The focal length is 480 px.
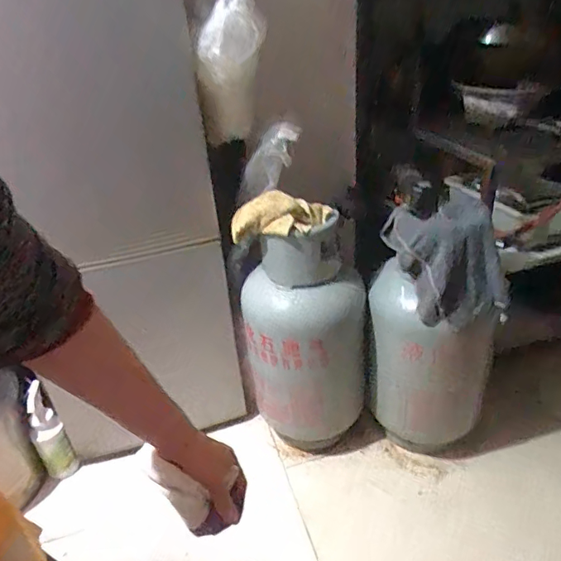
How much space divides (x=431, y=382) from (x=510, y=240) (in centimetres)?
46.4

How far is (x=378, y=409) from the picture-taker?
1.349 m

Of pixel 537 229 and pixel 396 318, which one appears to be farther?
pixel 537 229

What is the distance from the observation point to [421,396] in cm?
124.5

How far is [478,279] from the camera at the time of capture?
97.8cm

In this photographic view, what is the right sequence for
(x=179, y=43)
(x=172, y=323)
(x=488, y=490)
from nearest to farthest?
1. (x=179, y=43)
2. (x=488, y=490)
3. (x=172, y=323)

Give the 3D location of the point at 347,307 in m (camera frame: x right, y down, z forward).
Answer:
(0.166, 0.066, 1.183)

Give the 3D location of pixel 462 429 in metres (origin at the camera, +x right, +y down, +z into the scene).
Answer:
(0.461, 0.377, 1.220)

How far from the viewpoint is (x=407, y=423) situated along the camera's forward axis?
1.312 m

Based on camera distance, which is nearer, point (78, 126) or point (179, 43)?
point (179, 43)

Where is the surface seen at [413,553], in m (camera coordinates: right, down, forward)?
(0.320, 0.657, 1.158)

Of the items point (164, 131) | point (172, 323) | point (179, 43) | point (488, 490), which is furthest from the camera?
point (172, 323)

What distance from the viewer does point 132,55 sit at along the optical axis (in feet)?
3.349

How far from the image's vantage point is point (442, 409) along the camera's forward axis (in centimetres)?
123.0

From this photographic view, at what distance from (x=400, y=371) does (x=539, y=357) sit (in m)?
0.606

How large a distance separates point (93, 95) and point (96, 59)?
3.11 inches

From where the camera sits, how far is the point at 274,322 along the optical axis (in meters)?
1.206

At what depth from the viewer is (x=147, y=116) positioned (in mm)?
1081

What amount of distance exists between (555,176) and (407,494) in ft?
3.076

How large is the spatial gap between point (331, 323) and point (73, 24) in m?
0.882

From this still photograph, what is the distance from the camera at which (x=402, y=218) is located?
103.5 centimetres

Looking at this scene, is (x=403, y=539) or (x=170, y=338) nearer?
(x=403, y=539)

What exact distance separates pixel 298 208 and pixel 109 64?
51.4 centimetres
